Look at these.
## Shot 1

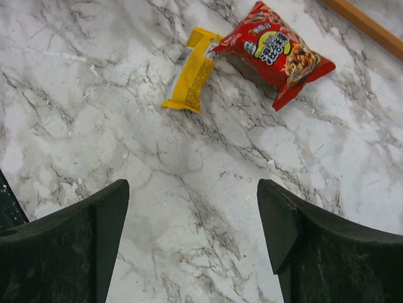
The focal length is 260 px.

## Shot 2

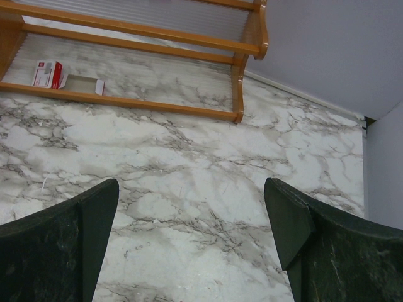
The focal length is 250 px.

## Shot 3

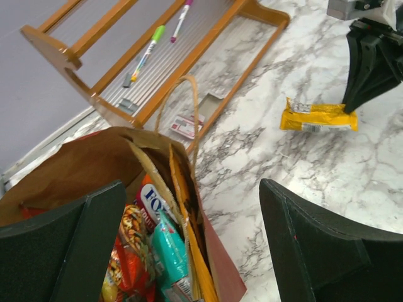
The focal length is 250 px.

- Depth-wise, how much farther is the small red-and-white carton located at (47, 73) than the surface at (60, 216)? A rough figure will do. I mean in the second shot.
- 15 inches
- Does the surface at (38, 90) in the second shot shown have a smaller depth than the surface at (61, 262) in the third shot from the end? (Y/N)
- N
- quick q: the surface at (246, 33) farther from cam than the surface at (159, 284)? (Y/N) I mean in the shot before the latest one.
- Y
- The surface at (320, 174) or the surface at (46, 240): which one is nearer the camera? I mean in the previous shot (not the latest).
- The surface at (46, 240)
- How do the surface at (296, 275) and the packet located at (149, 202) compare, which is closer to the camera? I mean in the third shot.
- The surface at (296, 275)
